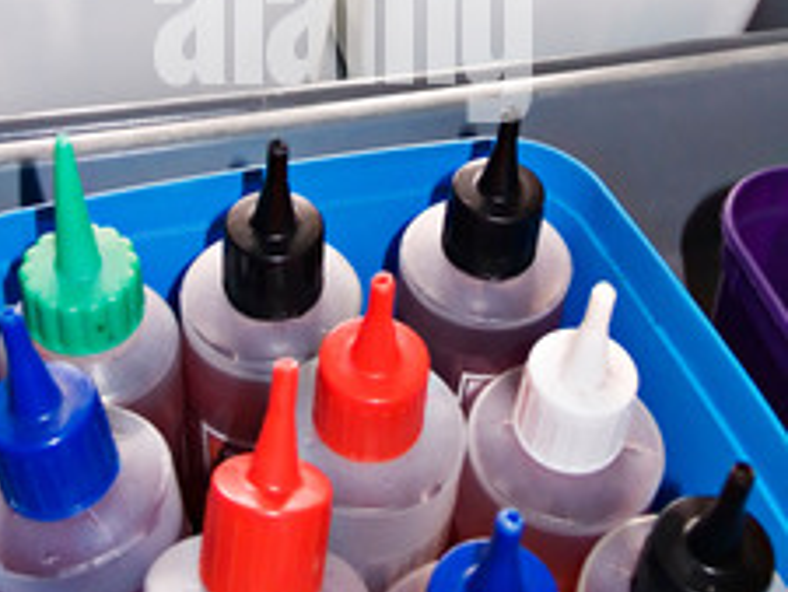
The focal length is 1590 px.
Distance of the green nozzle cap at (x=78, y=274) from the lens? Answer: 514 millimetres
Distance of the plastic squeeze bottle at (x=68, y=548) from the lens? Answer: 493 millimetres
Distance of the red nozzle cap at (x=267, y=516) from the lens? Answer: 443 millimetres
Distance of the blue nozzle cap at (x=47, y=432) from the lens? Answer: 470 millimetres
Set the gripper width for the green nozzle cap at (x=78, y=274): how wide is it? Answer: 40 millimetres
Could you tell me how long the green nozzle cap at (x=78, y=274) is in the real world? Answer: 71 millimetres
